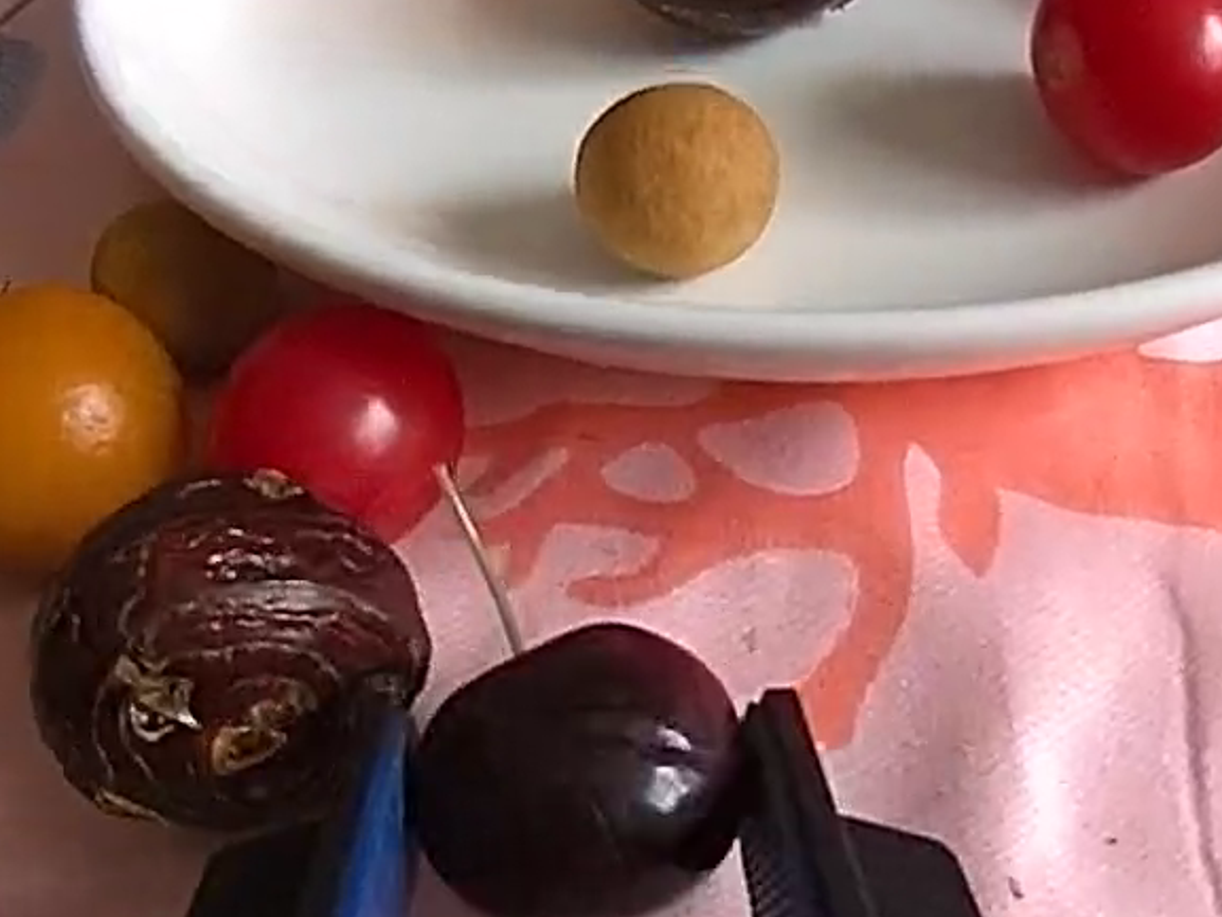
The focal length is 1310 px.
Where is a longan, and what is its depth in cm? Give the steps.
Position in the image: (674, 176)
Edges: (574, 182), (780, 182)
Span in the image = 780 - 574 = 206 px
Actual span ≈ 2.6 cm
Distance = focal length · actual span / span in the image = 1310 · 2.6 / 206 = 16.5 cm
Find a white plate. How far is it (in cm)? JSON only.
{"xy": [392, 126], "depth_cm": 19.5}
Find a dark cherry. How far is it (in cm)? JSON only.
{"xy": [583, 807], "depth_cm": 10.8}
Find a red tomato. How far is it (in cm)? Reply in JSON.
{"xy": [1144, 56], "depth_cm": 14.8}
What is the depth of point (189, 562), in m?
0.116
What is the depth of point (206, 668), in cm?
11.2
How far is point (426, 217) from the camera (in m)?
0.179
